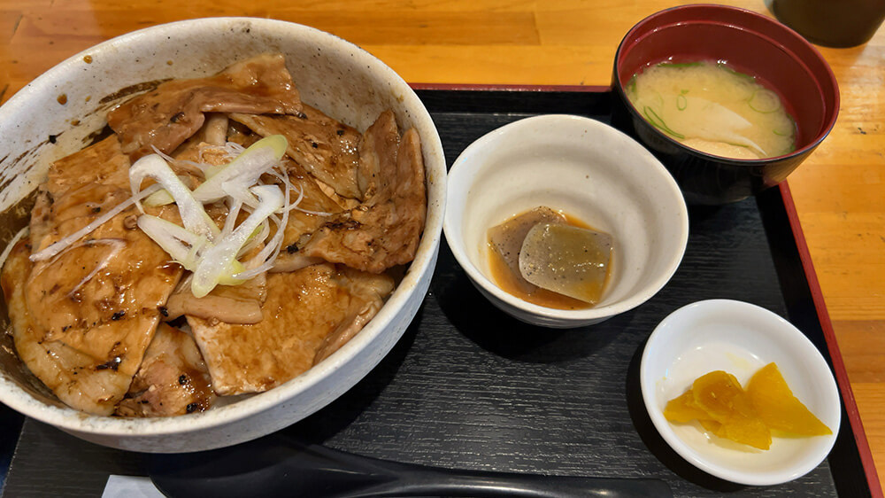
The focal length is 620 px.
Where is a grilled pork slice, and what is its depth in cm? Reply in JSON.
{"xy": [91, 283], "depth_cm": 22.5}
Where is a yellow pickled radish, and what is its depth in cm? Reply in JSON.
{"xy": [781, 405], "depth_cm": 25.5}
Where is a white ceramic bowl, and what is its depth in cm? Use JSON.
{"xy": [576, 190], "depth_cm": 31.9}
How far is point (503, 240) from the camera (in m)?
0.309
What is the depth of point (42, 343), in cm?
22.5
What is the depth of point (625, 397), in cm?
27.1
